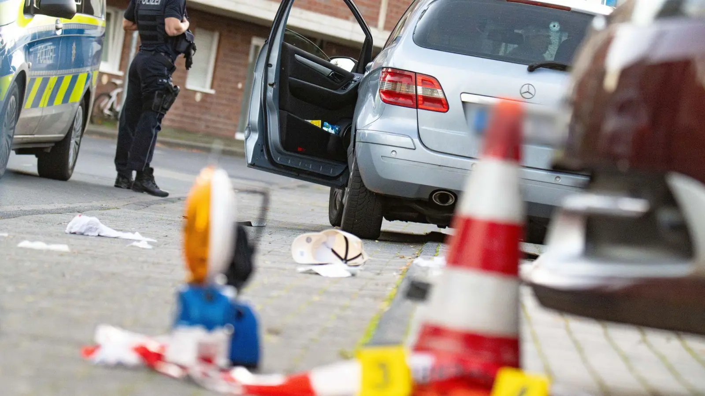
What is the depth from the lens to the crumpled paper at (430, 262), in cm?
1097.7
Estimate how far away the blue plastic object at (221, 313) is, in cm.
541.8
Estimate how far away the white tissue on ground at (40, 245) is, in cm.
983.6
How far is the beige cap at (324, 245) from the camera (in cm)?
1024.2
